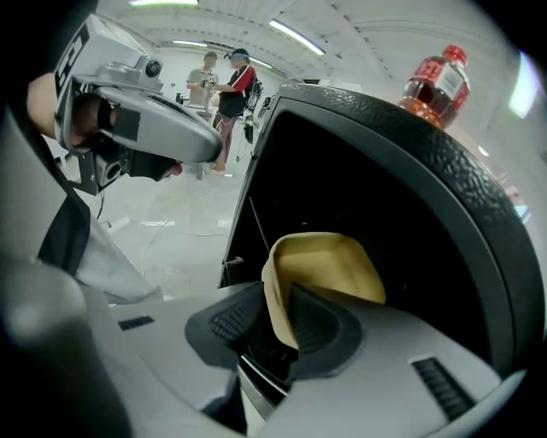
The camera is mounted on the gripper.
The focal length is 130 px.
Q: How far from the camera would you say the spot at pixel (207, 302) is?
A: 2.6 in
